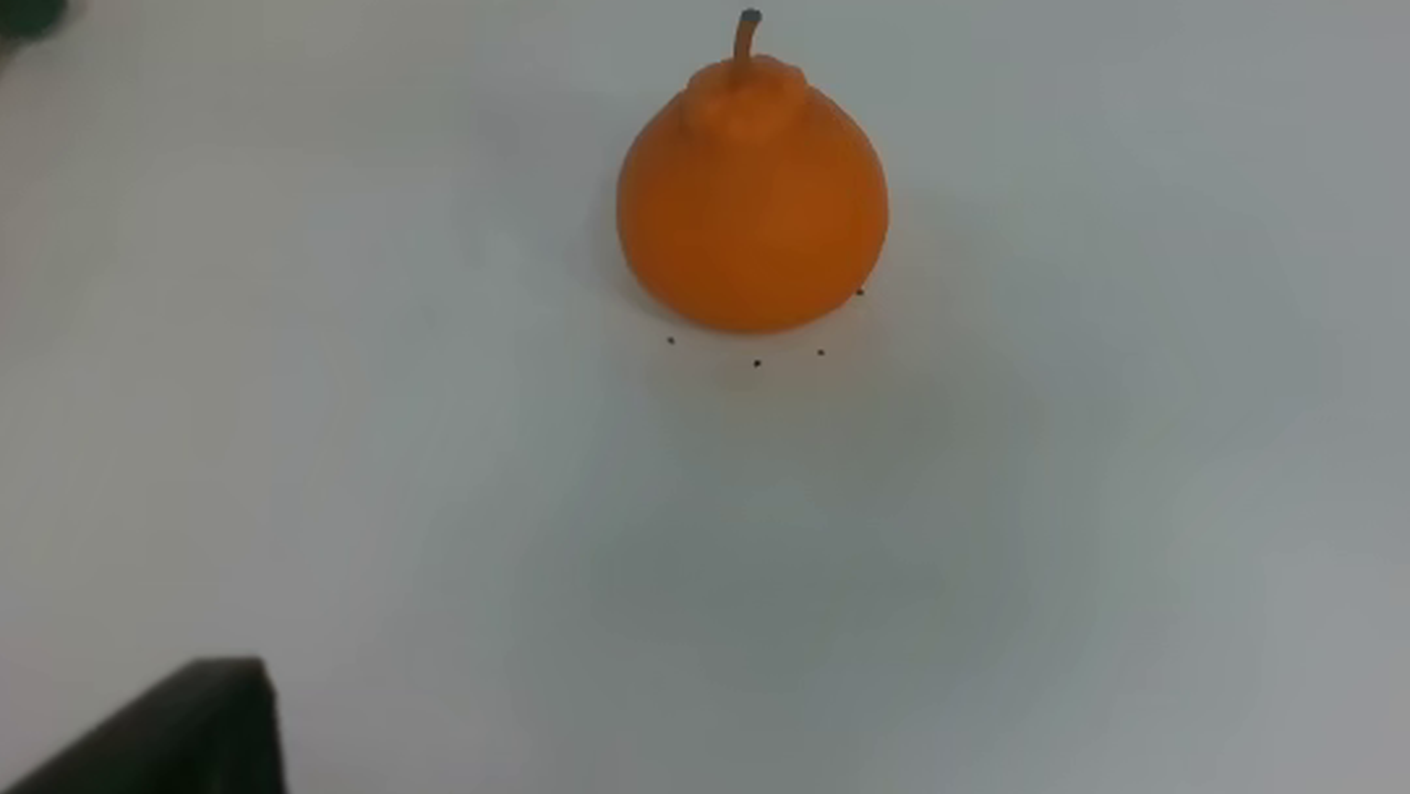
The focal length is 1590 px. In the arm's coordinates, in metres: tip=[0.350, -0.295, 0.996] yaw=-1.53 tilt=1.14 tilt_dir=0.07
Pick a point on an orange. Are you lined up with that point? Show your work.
Orange: at (755, 199)
Going straight down, the gripper lands: below the picture
Offset right in the picture ≈ -0.019 m
Offset up in the picture ≈ 0.287 m
Picture right, in the arm's axes = (cos(yaw), sin(yaw)) = (cos(-1.53), sin(-1.53)) = (0.041, -0.999)
Picture up, in the arm's axes = (-sin(yaw), cos(yaw)) = (0.999, 0.041)
Move = offset right × picture right + offset up × picture up = -0.019 × (0.041, -0.999) + 0.287 × (0.999, 0.041) = (0.286, 0.031) m
New position = tip + move = (0.350, -0.295) + (0.286, 0.031) = (0.636, -0.264) m
Length of the move = √(0.286² + 0.031²) = 0.288 m
Lined up (within 0.02 m)? 0.288 ≥ 0.02, so no
